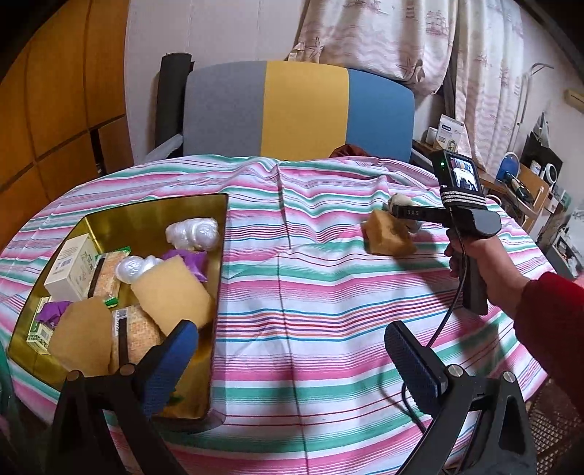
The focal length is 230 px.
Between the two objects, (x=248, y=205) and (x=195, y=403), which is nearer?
(x=195, y=403)

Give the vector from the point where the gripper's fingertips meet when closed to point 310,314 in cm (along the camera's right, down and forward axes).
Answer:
(2.0, 2.3, 8.3)

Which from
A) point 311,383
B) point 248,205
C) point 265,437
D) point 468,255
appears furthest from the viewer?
point 248,205

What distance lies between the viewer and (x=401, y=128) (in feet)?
2.82

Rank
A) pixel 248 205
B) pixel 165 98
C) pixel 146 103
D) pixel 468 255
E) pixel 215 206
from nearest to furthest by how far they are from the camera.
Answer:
pixel 468 255
pixel 215 206
pixel 248 205
pixel 165 98
pixel 146 103

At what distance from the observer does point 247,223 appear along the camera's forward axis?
31.7 centimetres

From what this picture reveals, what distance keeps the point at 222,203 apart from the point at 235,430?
0.869 feet

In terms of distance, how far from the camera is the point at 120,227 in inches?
11.17

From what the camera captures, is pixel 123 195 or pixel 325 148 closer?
pixel 123 195

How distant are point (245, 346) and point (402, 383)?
14.7 centimetres

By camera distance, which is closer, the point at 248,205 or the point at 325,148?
the point at 248,205

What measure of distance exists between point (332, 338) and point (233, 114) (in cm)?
95.5

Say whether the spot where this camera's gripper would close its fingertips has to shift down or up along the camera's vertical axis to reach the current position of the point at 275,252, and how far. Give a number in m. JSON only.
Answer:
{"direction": "up", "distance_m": 0.039}

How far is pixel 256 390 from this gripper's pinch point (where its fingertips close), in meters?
0.08

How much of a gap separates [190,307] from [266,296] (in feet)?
0.26

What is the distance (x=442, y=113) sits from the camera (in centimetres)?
99.5

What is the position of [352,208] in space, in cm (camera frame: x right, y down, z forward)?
(10.8, -8.2, 37.6)

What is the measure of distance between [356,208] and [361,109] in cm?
74.4

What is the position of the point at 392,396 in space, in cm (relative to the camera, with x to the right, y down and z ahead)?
(8.9, 12.2, 15.2)

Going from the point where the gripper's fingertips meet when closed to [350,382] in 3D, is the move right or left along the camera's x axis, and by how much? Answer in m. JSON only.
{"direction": "right", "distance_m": 0.052}

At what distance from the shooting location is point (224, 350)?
172mm

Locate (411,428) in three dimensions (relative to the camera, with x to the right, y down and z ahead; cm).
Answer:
(10.4, 14.7, 12.7)

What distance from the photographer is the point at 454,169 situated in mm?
205

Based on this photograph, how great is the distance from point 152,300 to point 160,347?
0.308 feet

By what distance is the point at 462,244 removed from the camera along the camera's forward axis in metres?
0.20

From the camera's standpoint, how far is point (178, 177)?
0.43 metres

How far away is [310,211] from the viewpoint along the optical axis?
1.233 feet
